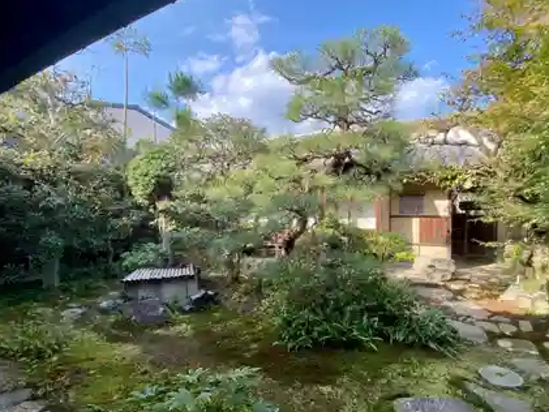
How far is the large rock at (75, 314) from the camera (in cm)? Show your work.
Edges: (62, 318), (86, 308)
Actual span ≈ 34.2 cm
Span in the image = sqrt((86 - 62)^2 + (318 - 308)^2) = 26 px
Focal length ≈ 370 px
Depth = focal length * actual span / span in the image = 370 * 34.2 / 26 = 486.7 cm
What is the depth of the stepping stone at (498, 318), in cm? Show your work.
Edges: (488, 319), (511, 320)
Actual span ≈ 28.9 cm
Span in the image = sqrt((511 - 488)^2 + (320 - 319)^2) = 23 px
Depth = focal length * actual span / span in the image = 370 * 28.9 / 23 = 464.9 cm
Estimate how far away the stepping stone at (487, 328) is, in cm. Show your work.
Edges: (474, 323), (499, 329)
Actual span ≈ 30.8 cm
Span in the image = sqrt((499 - 474)^2 + (329 - 323)^2) = 26 px
Depth = focal length * actual span / span in the image = 370 * 30.8 / 26 = 438.3 cm
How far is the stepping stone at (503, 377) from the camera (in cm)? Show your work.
Edges: (477, 371), (524, 382)
Actual span ≈ 40.6 cm
Span in the image = sqrt((524 - 477)^2 + (382 - 371)^2) = 48 px
Depth = focal length * actual span / span in the image = 370 * 40.6 / 48 = 313.0 cm
